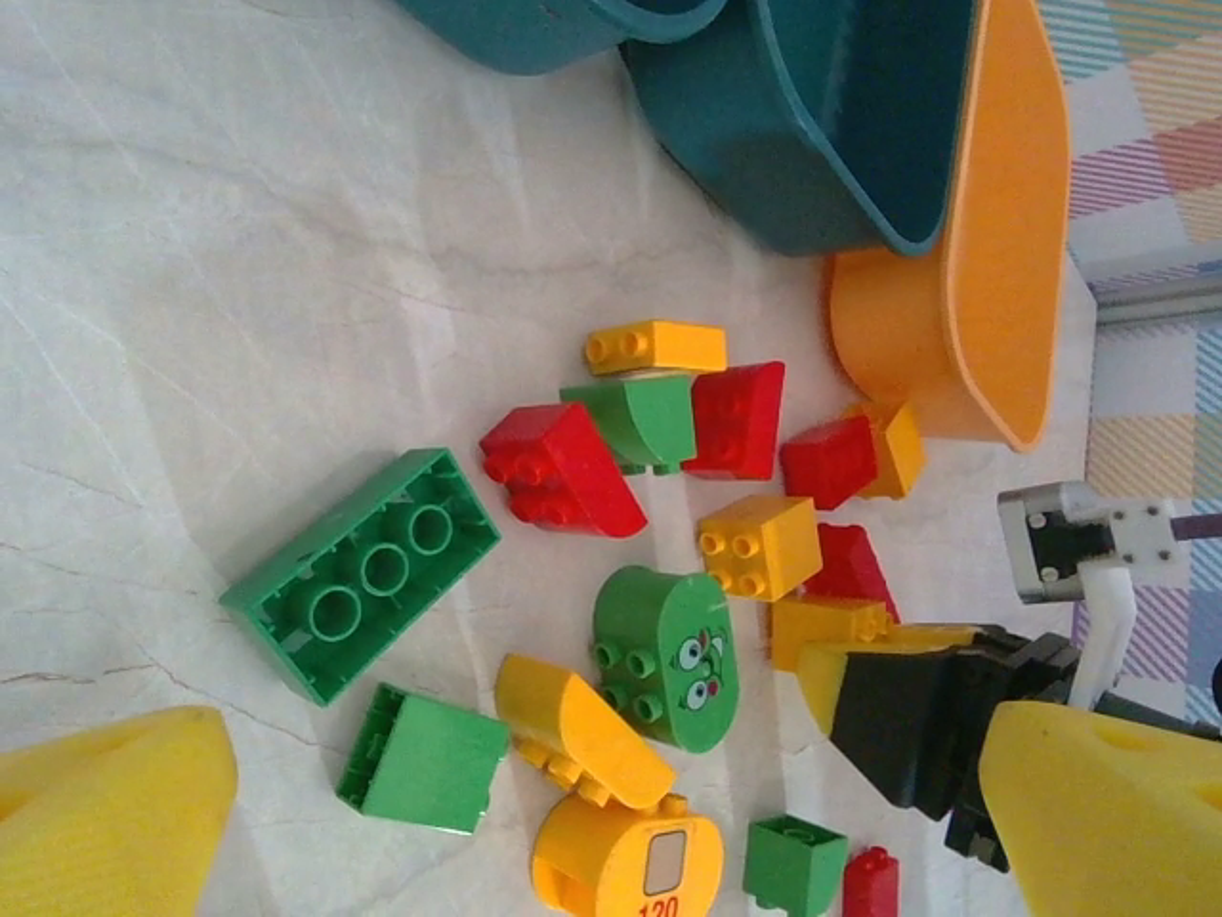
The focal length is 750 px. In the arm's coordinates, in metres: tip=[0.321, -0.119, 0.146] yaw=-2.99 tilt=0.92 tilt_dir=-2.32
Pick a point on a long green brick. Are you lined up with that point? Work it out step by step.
Long green brick: at (363, 593)
Going straight down, the gripper lands at: (257, 642)
Offset right in the image ≈ 0.027 m
Offset up in the image ≈ 0.009 m
Image right, in the arm's axes = (cos(yaw), sin(yaw)) = (cos(-2.99), sin(-2.99)) = (-0.989, -0.151)
Image up, in the arm's axes = (-sin(yaw), cos(yaw)) = (0.151, -0.989)
Move = offset right × image right + offset up × image up = 0.027 × (-0.989, -0.151) + 0.009 × (0.151, -0.989) = (-0.025, -0.013) m
New position = tip + move = (0.321, -0.119) + (-0.025, -0.013) = (0.296, -0.132) m
Distance to move = √((-0.025)² + (-0.013)²) = 0.028 m
Lined up (within 0.02 m)? 0.028 ≥ 0.02, so no
